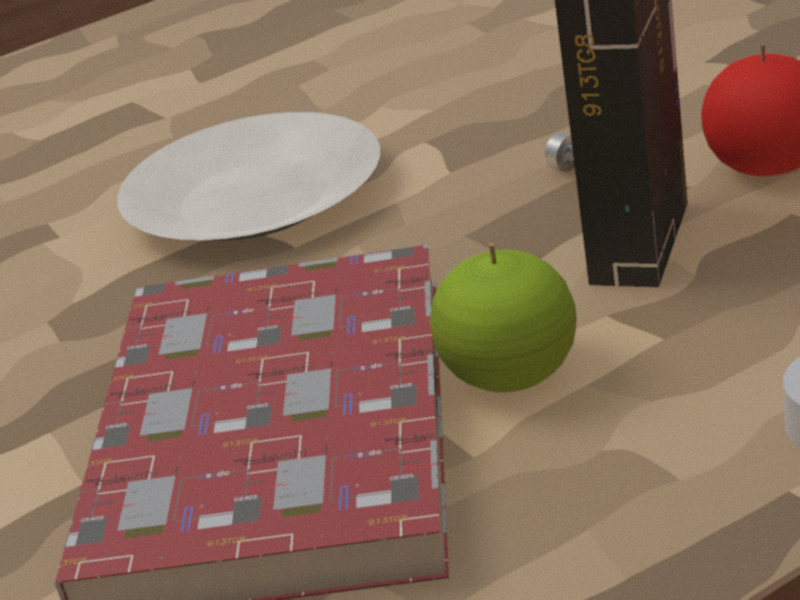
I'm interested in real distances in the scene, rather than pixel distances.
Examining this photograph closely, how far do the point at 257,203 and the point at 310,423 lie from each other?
278 millimetres

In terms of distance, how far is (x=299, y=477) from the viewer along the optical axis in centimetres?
67.4

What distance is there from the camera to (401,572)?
642 mm

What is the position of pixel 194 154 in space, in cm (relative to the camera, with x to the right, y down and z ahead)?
(-13.5, -9.6, 101.0)

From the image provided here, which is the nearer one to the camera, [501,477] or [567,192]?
[501,477]

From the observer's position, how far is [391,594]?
0.64 m

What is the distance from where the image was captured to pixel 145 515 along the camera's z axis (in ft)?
2.20

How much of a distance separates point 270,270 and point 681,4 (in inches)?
17.58

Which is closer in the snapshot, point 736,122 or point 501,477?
point 501,477

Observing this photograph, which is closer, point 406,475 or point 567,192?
point 406,475

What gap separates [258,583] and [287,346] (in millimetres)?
155

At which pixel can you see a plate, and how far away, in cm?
[249,176], 99.0 cm

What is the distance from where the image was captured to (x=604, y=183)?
78.0 centimetres

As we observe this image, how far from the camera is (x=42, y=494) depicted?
2.427 feet

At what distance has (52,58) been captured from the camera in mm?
1247

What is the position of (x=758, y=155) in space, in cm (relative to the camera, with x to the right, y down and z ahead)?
(19.9, -8.0, 85.4)

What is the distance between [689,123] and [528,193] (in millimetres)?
122

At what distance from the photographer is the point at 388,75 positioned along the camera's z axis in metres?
1.10
